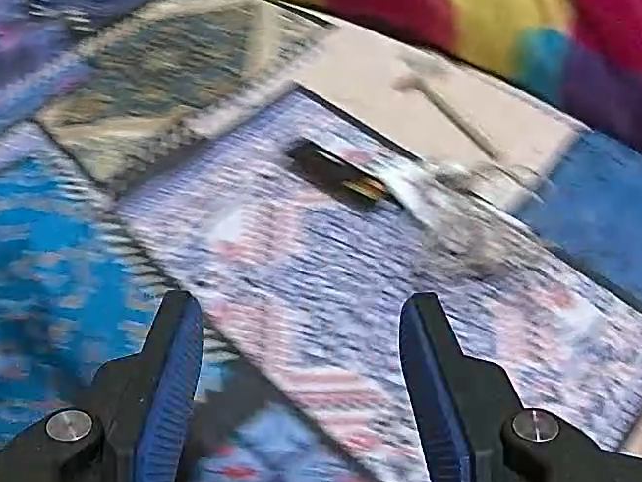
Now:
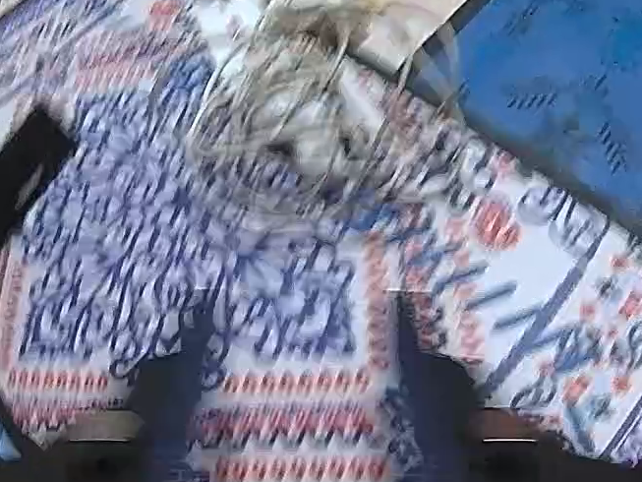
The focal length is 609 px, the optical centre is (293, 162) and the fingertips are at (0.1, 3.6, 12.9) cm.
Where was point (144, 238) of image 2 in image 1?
[376, 300]
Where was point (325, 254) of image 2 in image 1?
[478, 307]
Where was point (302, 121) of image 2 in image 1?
[461, 239]
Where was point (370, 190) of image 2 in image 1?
[500, 276]
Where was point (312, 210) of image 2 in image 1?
[471, 284]
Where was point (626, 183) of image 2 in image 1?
[626, 278]
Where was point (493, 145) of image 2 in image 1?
[557, 258]
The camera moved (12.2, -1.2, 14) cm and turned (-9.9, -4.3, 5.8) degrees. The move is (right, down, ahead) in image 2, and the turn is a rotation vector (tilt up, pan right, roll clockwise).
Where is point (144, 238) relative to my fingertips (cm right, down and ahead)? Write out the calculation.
In image 1: (376, 300)
Lens distortion: small
Corrected for the turn = (376, 300) rotated by (9.9, 4.3, -5.8) degrees = (429, 183)
Shift in x = 429 − 144 = 285 px
Pixels from centre = 429 − 293 = 136 px
Depth = (focal length × move right − pixels from centre × move ahead) / shift = (609 × 12.2 − 136 × 14) / 285 = (7429.8 − 1904) / 285 = 5525.8 / 285 = 19.4 cm
Right of the camera ≈ -4.9 cm
Down from the camera ≈ 2.5 cm
Offset = (right, down, depth) − fingertips = (-4.9, 2.5, 19.4) − (0.1, 3.6, 12.9) = (-5.0, -1.1, 6.5) cm
Between the fingers? no
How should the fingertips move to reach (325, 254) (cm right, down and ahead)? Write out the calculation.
In image 1: (478, 307)
Lens distortion: too large to triangulate
Depth by eye ≈ 17.4 cm
Right of the camera = (x − centre x) × depth / focal length = (325 − 293) × 17.4 / 609 = 0.9 cm
Down from the camera = (y − centre y) × depth / focal length = (254 − 162) × 17.4 / 609 = 2.6 cm
Offset = (right, down, depth) − fingertips = (0.9, 2.6, 17.4) − (0.1, 3.6, 12.9) = (0.8, -1.0, 4.5) cm
Between the fingers? no
